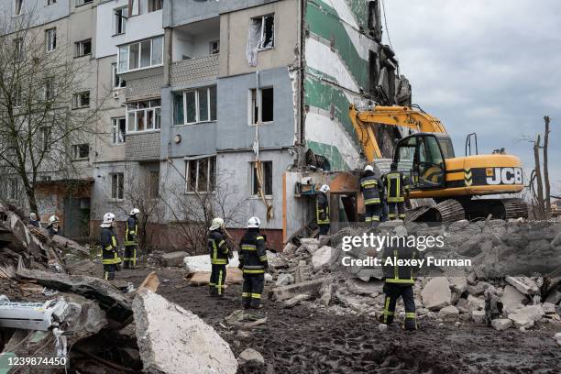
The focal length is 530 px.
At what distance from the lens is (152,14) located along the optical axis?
25375mm

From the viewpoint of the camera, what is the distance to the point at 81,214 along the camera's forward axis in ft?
96.9

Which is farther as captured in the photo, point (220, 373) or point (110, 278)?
point (110, 278)

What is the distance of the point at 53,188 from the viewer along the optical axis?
29062mm

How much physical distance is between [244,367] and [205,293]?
6.06 meters

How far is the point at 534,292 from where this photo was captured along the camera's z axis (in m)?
9.93

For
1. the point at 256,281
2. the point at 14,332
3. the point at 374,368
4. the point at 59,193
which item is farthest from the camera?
the point at 59,193

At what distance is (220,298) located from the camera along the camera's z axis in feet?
37.3

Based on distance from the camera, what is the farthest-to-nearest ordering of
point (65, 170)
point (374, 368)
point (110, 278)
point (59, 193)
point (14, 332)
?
point (59, 193) → point (65, 170) → point (110, 278) → point (374, 368) → point (14, 332)

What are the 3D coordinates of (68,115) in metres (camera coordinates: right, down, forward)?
(-8.99, -3.01, 22.30)

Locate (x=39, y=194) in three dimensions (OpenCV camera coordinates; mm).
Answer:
(-13567, 439, 29688)

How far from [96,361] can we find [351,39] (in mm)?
19812

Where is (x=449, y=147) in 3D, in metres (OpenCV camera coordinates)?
(4.93, -1.16, 15.34)

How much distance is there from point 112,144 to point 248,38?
10600 millimetres

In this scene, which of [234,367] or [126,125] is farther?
[126,125]

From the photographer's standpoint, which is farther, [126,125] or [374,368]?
[126,125]

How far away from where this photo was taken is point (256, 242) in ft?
33.0

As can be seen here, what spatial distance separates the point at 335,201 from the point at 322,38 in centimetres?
719

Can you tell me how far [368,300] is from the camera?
10.8 m

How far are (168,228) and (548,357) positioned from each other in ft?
58.4

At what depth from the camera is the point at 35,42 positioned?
30.4 metres

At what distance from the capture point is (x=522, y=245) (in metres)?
11.1

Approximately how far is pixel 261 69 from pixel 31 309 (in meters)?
16.6
